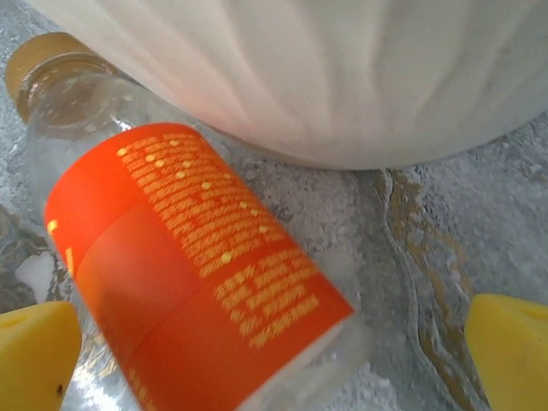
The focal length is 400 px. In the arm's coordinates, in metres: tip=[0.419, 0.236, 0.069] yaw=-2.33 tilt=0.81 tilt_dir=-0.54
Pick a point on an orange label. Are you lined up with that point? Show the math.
Orange label: pixel (203, 298)
Where the gripper would land if it went straight down: (272, 317)
Error right in the picture ~ -0.013 m
Error up in the picture ~ 0.005 m
Picture right, in the arm's axes = (cos(yaw), sin(yaw)) = (cos(-2.33), sin(-2.33)) = (-0.688, -0.725)
Picture up, in the arm's axes = (-sin(yaw), cos(yaw)) = (0.725, -0.688)
Move = error right * picture right + error up * picture up = -0.013 * (-0.688, -0.725) + 0.005 * (0.725, -0.688) = (0.013, 0.006) m
New position = tip + move = (0.419, 0.236) + (0.013, 0.006) = (0.432, 0.242) m
Length of the move = sqrt(0.013**2 + 0.006**2) = 0.014 m
Lined up (within 0.02 m)? 0.014 < 0.02, so yes
